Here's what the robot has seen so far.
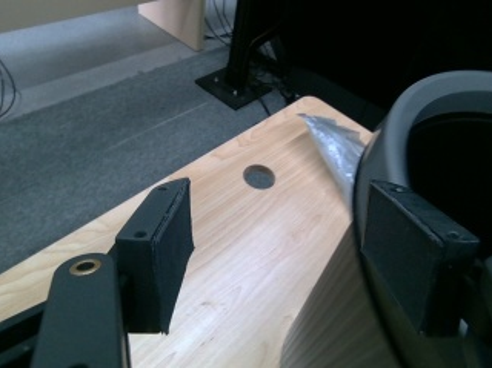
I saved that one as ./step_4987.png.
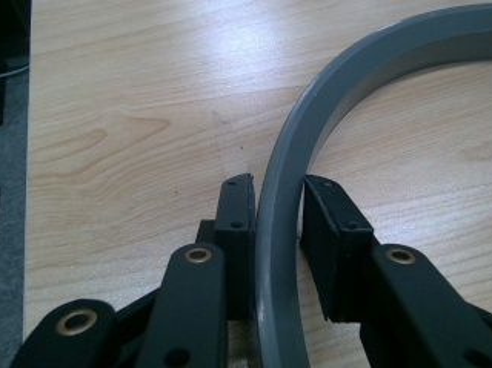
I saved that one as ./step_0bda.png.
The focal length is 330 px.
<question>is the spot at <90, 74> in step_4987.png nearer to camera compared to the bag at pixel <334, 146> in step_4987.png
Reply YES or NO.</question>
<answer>NO</answer>
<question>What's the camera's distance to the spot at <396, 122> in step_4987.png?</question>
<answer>roughly 16.4 cm</answer>
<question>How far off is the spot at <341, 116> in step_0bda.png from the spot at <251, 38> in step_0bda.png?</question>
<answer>roughly 6.8 cm</answer>
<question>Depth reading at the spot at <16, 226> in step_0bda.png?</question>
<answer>roughly 83.6 cm</answer>
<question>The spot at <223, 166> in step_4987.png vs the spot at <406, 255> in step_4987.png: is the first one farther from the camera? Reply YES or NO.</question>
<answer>YES</answer>
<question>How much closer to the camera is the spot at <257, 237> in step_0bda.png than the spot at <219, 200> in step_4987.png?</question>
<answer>38.0 cm</answer>
